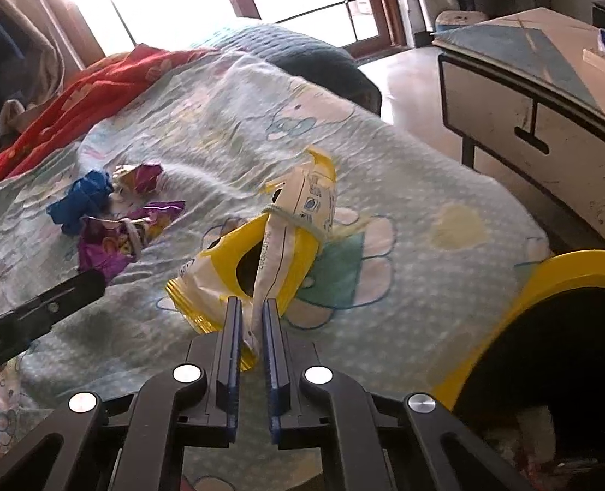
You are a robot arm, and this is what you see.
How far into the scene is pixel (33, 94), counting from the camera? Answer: 89.8cm
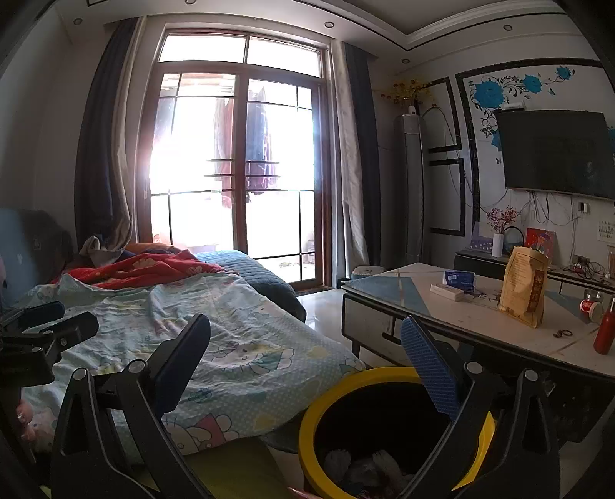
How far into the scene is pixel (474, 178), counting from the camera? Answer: 182.6cm
